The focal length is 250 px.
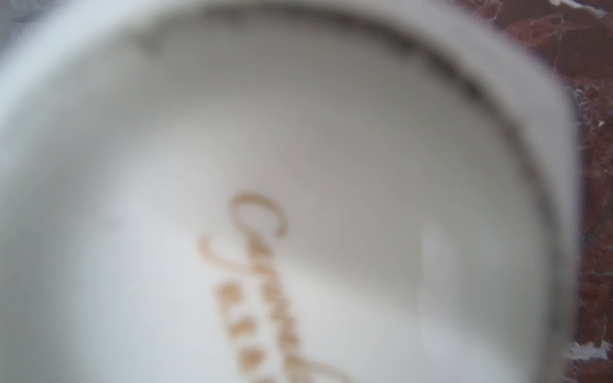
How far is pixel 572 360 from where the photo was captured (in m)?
0.216

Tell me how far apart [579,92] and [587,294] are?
20.1 cm

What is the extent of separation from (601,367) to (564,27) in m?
0.341

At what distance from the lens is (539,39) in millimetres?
306

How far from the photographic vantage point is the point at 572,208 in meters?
0.249

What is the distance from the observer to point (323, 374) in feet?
0.281

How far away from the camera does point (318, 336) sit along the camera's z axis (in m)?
0.089

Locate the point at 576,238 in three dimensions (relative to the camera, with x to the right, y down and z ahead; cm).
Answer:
(26.2, 4.3, 24.1)

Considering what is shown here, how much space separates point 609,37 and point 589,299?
27.4cm

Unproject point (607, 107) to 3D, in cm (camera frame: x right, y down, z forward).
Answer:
(31.8, -8.3, 26.6)

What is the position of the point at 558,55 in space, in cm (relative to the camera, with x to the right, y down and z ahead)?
(29.3, -14.7, 29.5)

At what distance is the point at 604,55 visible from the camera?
0.923ft

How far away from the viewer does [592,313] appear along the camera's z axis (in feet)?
0.727

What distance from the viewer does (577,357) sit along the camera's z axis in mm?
216

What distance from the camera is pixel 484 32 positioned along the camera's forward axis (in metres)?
0.326
